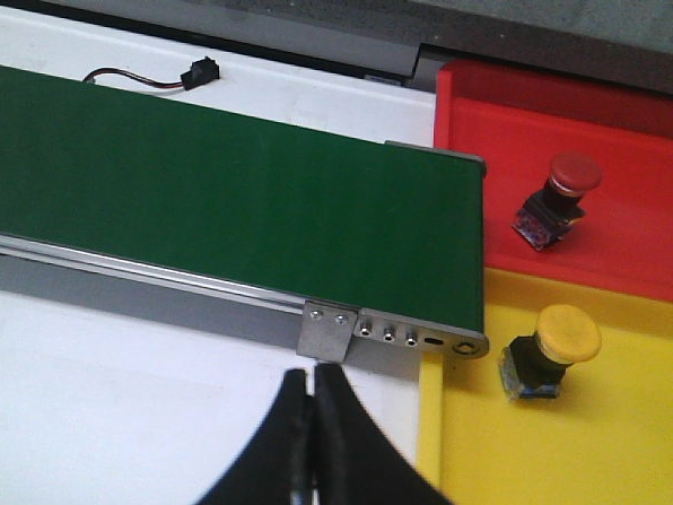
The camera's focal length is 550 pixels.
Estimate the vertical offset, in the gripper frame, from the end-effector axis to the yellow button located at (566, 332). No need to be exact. You'd move 0.09 metres down.
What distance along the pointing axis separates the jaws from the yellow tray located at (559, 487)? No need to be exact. Roughly 0.18 metres ahead of the tips.
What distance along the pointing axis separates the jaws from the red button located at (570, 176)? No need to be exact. Roughly 0.31 metres ahead of the tips.
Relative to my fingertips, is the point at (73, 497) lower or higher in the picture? The point at (73, 497) is lower in the picture.
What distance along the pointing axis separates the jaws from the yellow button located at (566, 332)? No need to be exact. Roughly 0.20 metres ahead of the tips.
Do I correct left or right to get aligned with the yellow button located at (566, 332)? Looks like right.
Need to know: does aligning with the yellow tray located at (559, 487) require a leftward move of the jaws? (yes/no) No.
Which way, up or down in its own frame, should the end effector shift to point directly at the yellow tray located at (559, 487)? The gripper should go down.
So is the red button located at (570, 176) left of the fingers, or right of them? It's right for the red button located at (570, 176).
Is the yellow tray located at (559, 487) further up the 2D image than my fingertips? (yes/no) No.
